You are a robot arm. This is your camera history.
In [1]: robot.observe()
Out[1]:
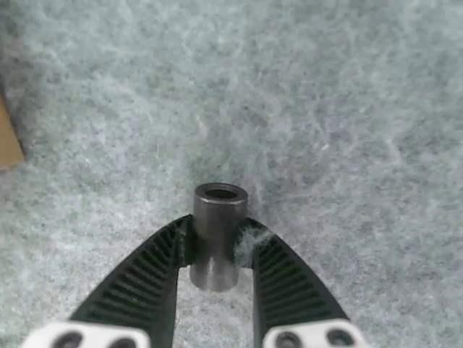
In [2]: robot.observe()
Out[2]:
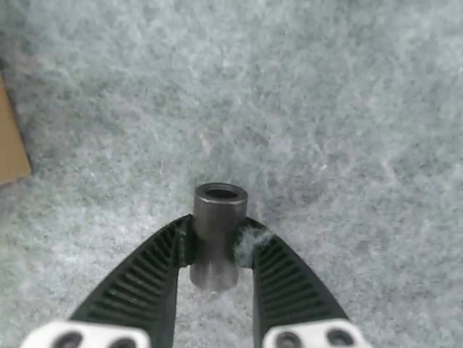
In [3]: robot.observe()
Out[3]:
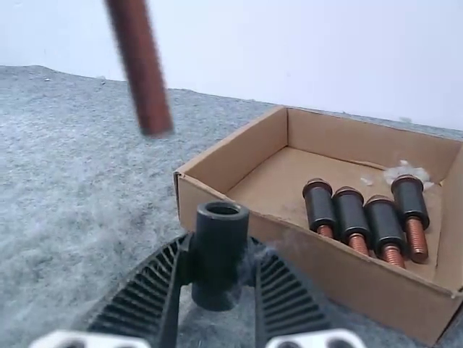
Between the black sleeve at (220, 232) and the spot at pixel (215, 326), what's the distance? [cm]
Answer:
7.1
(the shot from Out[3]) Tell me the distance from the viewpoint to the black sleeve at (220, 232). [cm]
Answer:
11.1
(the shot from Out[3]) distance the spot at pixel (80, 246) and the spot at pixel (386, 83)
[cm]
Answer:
33.0
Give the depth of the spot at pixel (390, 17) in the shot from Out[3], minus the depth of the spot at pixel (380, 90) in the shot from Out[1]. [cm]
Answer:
20.5
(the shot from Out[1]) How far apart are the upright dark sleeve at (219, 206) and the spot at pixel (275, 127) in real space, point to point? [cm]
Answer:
3.8
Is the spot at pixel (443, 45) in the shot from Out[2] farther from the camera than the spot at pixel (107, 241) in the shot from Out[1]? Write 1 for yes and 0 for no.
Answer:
0
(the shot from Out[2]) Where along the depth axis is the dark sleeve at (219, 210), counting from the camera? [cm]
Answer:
10.7
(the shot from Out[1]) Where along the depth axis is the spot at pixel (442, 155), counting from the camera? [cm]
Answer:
12.2
